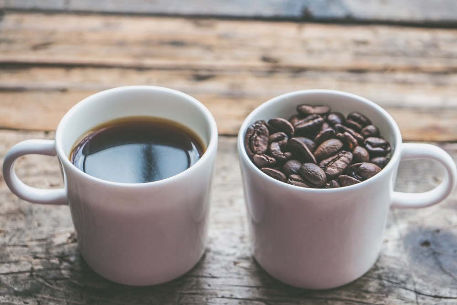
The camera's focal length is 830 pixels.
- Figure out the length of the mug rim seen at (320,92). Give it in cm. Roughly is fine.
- ~6 centimetres
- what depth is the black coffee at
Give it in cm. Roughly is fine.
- ~34 centimetres
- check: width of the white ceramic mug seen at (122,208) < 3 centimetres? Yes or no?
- no
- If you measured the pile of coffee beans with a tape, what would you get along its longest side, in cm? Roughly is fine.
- ~6 centimetres
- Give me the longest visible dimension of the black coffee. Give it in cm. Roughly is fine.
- ~5 centimetres
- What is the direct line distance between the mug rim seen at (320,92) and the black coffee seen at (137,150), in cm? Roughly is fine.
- ~8 centimetres
